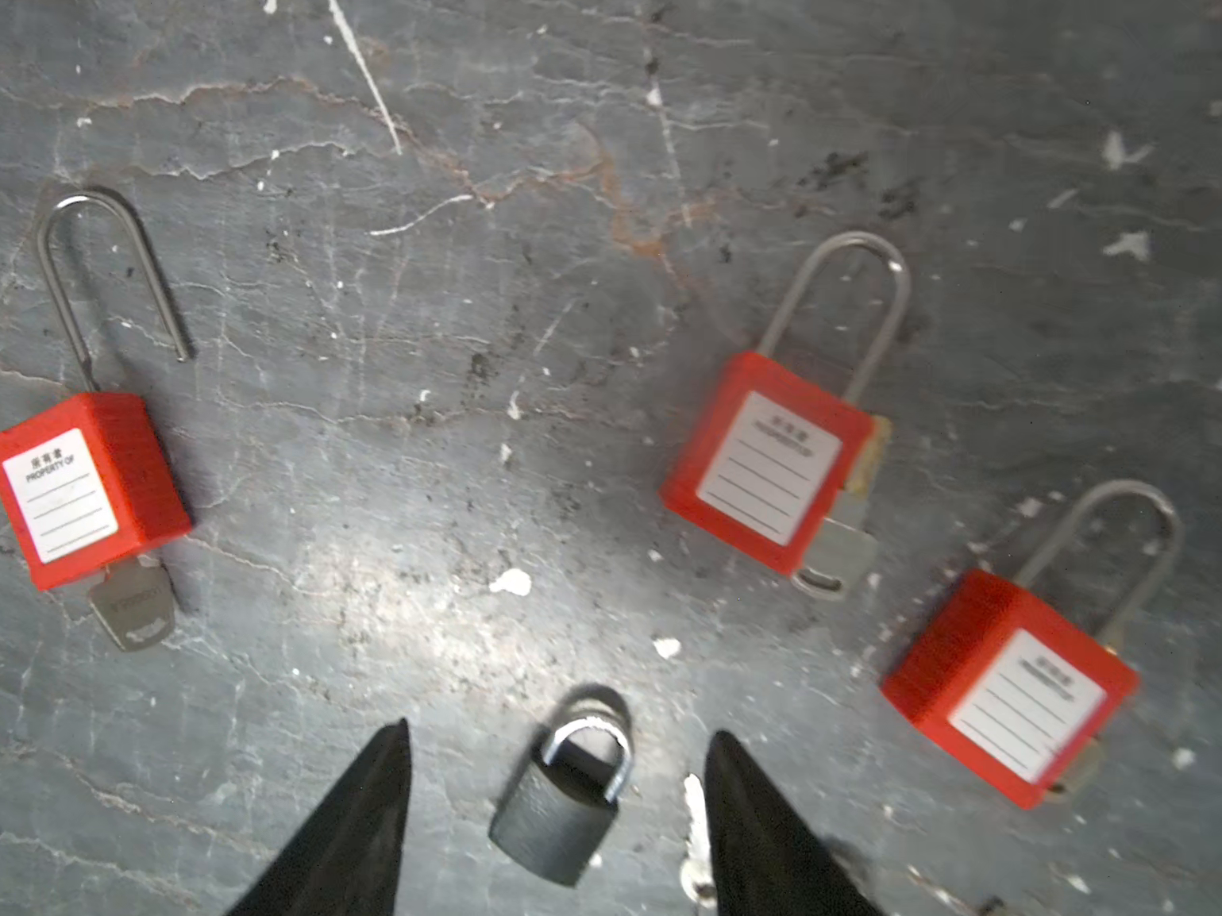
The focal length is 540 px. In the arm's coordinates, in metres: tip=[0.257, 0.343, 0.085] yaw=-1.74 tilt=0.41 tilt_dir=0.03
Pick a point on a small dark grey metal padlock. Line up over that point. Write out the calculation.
Small dark grey metal padlock: at (554, 817)
Where the gripper would land: (570, 601)
Offset right in the picture ~ -0.003 m
Offset up in the picture ~ -0.058 m
Picture right, in the arm's axes = (cos(yaw), sin(yaw)) = (cos(-1.74), sin(-1.74)) = (-0.168, -0.986)
Picture up, in the arm's axes = (-sin(yaw), cos(yaw)) = (0.986, -0.168)
Move = offset right * picture right + offset up * picture up = -0.003 * (-0.168, -0.986) + (-0.058) * (0.986, -0.168) = (-0.057, 0.013) m
New position = tip + move = (0.257, 0.343) + (-0.057, 0.013) = (0.200, 0.356) m
Length of the move = sqrt((-0.057)**2 + 0.013**2) = 0.058 m
Lined up already (within 0.02 m)? 0.058 >= 0.02, so no
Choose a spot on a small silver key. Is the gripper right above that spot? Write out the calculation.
Small silver key: at (131, 598)
Where the gripper would land: (570, 601)
Offset right in the picture ~ -0.134 m
Offset up in the picture ~ 0.002 m
Picture right, in the arm's axes = (cos(yaw), sin(yaw)) = (cos(-1.74), sin(-1.74)) = (-0.168, -0.986)
Picture up, in the arm's axes = (-sin(yaw), cos(yaw)) = (0.986, -0.168)
Move = offset right * picture right + offset up * picture up = -0.134 * (-0.168, -0.986) + 0.002 * (0.986, -0.168) = (0.024, 0.132) m
New position = tip + move = (0.257, 0.343) + (0.024, 0.132) = (0.281, 0.475) m
Length of the move = sqrt(0.024**2 + 0.132**2) = 0.134 m
Lined up (within 0.02 m)? 0.134 >= 0.02, so no
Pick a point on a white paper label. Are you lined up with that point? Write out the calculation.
White paper label: at (57, 486)
Where the gripper would land: (570, 601)
Offset right in the picture ~ -0.149 m
Offset up in the picture ~ 0.035 m
Picture right, in the arm's axes = (cos(yaw), sin(yaw)) = (cos(-1.74), sin(-1.74)) = (-0.168, -0.986)
Picture up, in the arm's axes = (-sin(yaw), cos(yaw)) = (0.986, -0.168)
Move = offset right * picture right + offset up * picture up = -0.149 * (-0.168, -0.986) + 0.035 * (0.986, -0.168) = (0.060, 0.141) m
New position = tip + move = (0.257, 0.343) + (0.060, 0.141) = (0.317, 0.484) m
Length of the move = sqrt(0.060**2 + 0.141**2) = 0.153 m
Lined up (within 0.02 m)? 0.153 >= 0.02, so no
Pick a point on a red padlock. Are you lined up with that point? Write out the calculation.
Red padlock: at (1010, 688)
Where the gripper would land: (570, 601)
Offset right in the picture ~ 0.119 m
Offset up in the picture ~ -0.012 m
Picture right, in the arm's axes = (cos(yaw), sin(yaw)) = (cos(-1.74), sin(-1.74)) = (-0.168, -0.986)
Picture up, in the arm's axes = (-sin(yaw), cos(yaw)) = (0.986, -0.168)
Move = offset right * picture right + offset up * picture up = 0.119 * (-0.168, -0.986) + (-0.012) * (0.986, -0.168) = (-0.032, -0.115) m
New position = tip + move = (0.257, 0.343) + (-0.032, -0.115) = (0.225, 0.228) m
Length of the move = sqrt((-0.032)**2 + (-0.115)**2) = 0.119 m
Lined up (within 0.02 m)? 0.119 >= 0.02, so no
